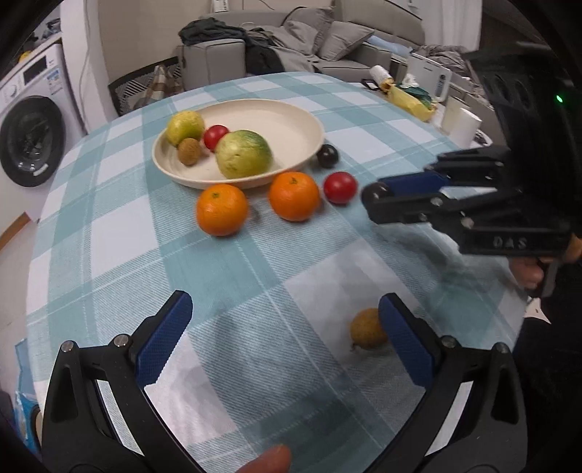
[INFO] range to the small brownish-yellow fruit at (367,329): 11 centimetres.
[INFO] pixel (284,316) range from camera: 14 centimetres.
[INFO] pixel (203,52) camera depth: 68 centimetres.
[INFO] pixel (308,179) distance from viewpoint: 17 centimetres.
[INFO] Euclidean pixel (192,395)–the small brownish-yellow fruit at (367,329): 11 centimetres.
